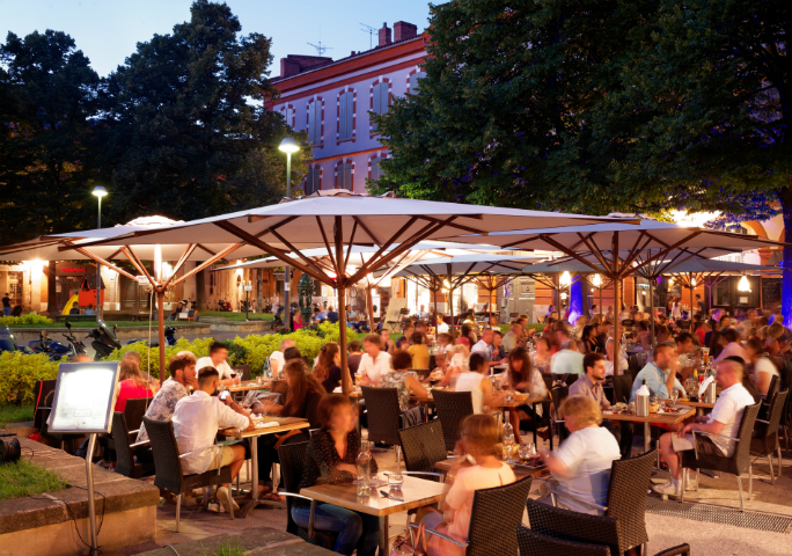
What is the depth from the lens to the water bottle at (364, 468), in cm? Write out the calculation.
Opposite edges: (364, 440), (362, 497)
Real size across the line of sight ≈ 35.6 cm
Size in the image = √((364 - 362)² + (497 - 440)²) = 57 px
Focal length ≈ 720 px
Depth = focal length × real size / size in the image = 720 × 35.6 / 57 = 449.7 cm
